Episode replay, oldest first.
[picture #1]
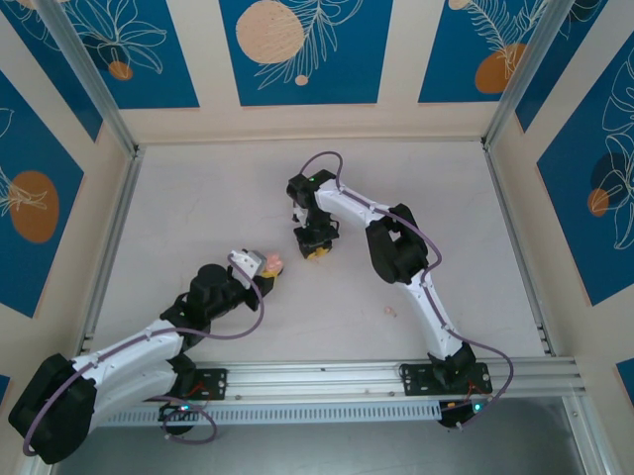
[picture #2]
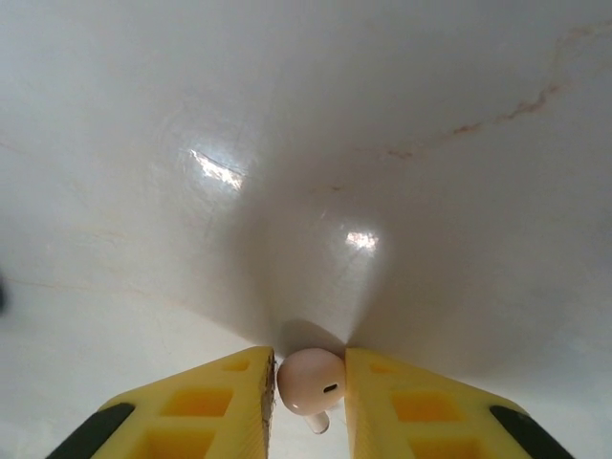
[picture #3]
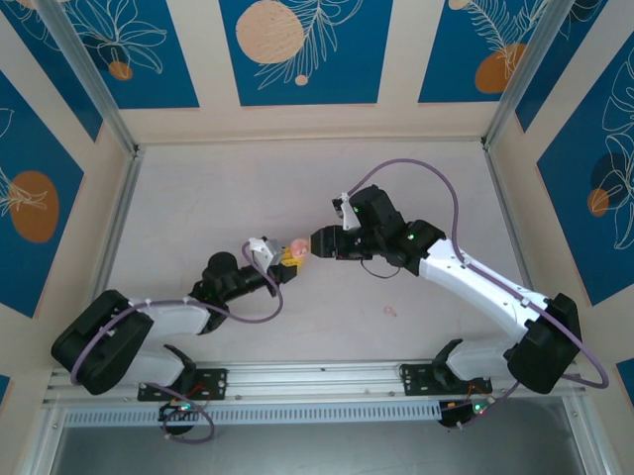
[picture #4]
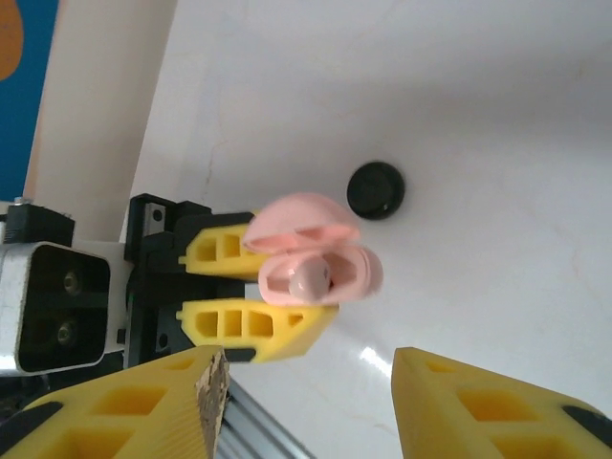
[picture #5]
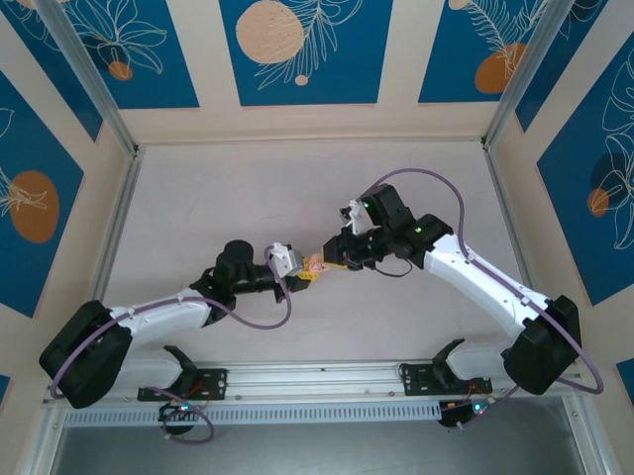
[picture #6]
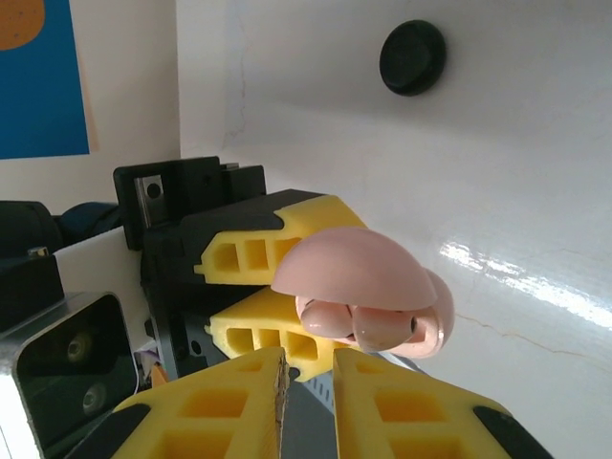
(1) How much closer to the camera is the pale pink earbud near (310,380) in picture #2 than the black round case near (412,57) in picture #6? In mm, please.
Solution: 169
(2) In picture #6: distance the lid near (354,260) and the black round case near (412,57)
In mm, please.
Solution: 213
